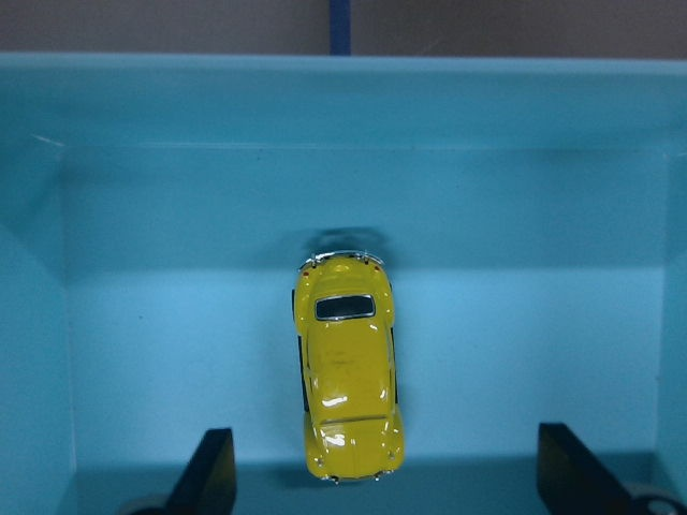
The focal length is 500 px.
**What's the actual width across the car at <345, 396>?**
4cm

